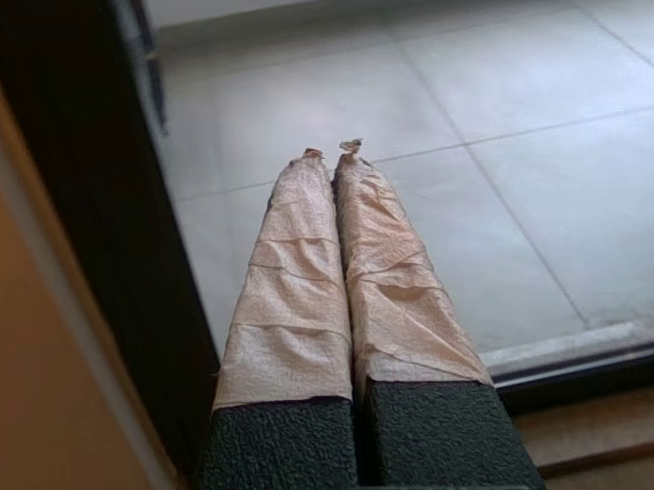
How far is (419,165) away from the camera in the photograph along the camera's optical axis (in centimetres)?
163.4

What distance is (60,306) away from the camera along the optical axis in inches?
22.86

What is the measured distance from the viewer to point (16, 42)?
49.1 cm

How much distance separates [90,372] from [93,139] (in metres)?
0.235

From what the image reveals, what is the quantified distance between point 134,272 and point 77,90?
8.91 inches

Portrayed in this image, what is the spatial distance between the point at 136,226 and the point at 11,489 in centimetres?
37.9

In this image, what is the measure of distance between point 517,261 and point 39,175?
1.025m

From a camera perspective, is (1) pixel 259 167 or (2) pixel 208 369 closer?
(2) pixel 208 369

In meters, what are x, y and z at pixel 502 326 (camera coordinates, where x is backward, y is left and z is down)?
(-1.246, -0.319, 0.149)

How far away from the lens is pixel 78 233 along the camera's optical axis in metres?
0.630

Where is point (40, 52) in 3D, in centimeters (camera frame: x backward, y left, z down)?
(-51.0, 23.5, -15.8)

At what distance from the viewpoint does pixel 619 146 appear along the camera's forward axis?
1633 millimetres

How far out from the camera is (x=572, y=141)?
1.665 meters

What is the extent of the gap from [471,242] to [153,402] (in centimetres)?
81.3

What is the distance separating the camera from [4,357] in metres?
0.608

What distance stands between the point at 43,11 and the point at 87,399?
392mm

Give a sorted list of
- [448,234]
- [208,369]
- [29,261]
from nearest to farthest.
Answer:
[29,261] → [208,369] → [448,234]

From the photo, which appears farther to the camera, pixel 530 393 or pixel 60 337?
pixel 530 393

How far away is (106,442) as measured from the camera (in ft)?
2.405

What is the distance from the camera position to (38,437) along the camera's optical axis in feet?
2.315

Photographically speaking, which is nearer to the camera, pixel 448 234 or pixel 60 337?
pixel 60 337

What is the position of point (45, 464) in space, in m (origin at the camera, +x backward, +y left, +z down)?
(-0.742, 0.326, 0.254)

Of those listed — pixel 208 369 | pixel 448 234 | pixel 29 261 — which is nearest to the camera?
pixel 29 261
